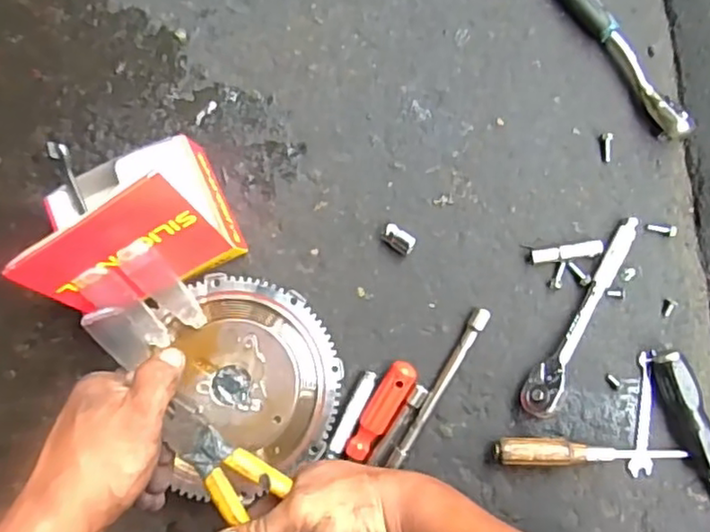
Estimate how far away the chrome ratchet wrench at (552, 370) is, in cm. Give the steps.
Edges: (629, 217), (535, 417)
Real size across the view ~ 19.9 cm
Size in the image = sqrt((629 - 535)**2 + (417 - 217)**2) = 221 px
Focal length ~ 630 px
Distance = focal length * real size / size in the image = 630 * 19.9 / 221 = 56.7 cm
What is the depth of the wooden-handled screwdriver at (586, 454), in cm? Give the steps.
Edges: (493, 453), (687, 453)
Real size across the view ~ 17.2 cm
Size in the image = 687 - 493 = 194 px
Distance = focal length * real size / size in the image = 630 * 17.2 / 194 = 55.9 cm
